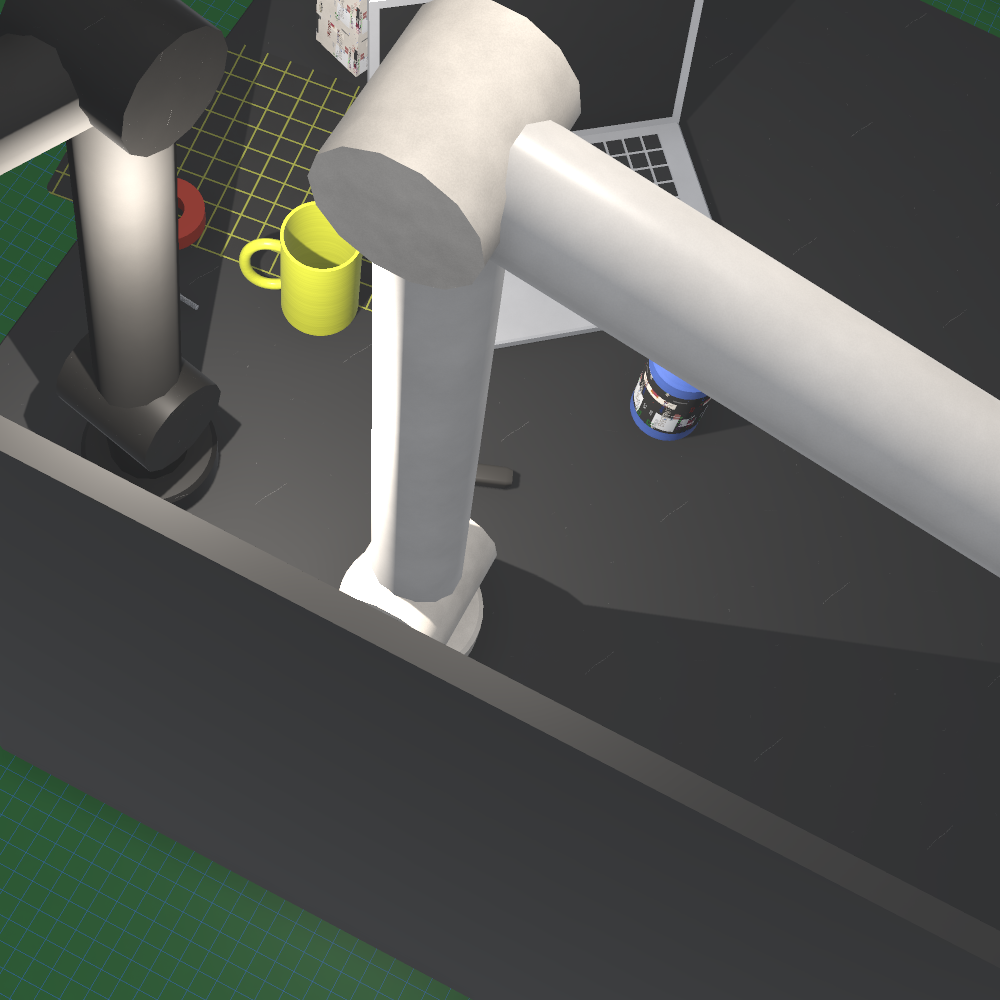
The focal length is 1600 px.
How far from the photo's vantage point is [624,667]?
138.6 centimetres

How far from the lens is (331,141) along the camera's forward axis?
0.730m

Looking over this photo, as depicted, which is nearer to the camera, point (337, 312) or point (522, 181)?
point (522, 181)

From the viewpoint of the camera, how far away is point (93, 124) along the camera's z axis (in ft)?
3.026

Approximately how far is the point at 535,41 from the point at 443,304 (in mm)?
150

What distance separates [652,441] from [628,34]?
0.380 metres

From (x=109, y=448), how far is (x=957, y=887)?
804 mm

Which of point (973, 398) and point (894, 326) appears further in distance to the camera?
point (894, 326)

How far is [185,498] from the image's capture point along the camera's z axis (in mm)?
1369

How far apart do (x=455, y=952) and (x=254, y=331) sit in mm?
740

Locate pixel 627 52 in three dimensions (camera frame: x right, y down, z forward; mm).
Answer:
(120, -422, 1507)

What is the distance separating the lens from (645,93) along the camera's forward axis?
61.27 inches

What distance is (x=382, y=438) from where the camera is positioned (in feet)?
3.303

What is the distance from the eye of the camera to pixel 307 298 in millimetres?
1414

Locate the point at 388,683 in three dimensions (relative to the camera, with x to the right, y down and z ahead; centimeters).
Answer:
(-7.0, 11.6, 100.9)

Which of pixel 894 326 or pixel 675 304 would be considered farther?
pixel 894 326

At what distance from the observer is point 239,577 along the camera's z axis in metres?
0.965

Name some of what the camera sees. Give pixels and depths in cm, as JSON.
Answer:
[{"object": "mug", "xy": [307, 287], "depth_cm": 139.7}]
